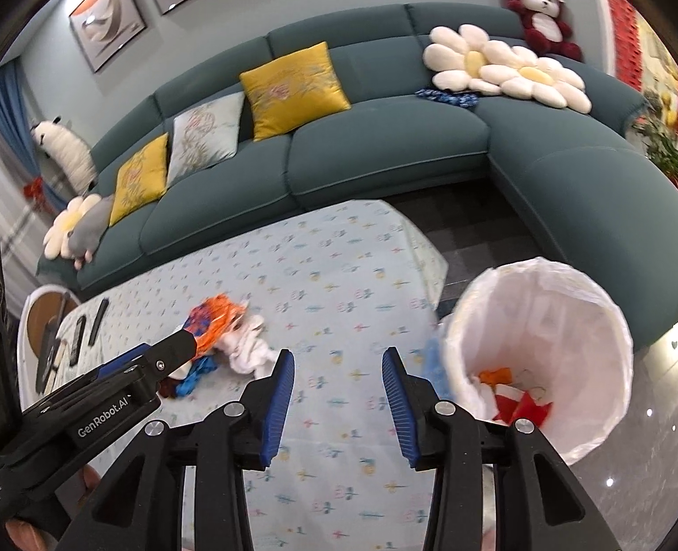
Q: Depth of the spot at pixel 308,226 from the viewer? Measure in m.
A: Roughly 0.501 m
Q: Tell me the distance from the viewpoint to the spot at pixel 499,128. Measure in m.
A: Roughly 0.685 m
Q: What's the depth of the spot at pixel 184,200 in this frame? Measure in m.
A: Roughly 0.928 m
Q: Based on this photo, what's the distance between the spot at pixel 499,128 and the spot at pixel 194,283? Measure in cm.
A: Roughly 96.5 cm
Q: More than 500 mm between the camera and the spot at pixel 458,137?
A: Yes
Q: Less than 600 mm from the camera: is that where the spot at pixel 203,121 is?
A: No
